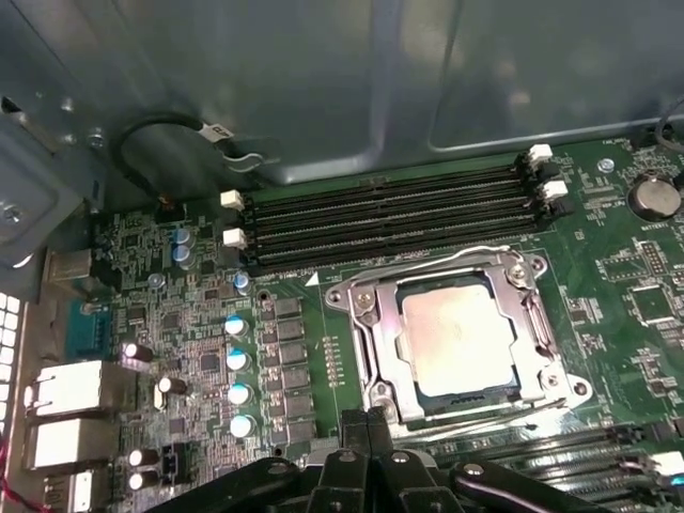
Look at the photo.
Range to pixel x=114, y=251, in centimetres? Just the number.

20.5

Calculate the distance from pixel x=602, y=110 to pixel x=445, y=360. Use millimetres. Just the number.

143

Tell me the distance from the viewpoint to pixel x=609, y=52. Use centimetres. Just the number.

16.7

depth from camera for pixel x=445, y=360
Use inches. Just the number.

6.8

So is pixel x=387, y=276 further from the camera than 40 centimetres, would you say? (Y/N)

N

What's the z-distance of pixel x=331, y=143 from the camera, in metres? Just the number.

0.198

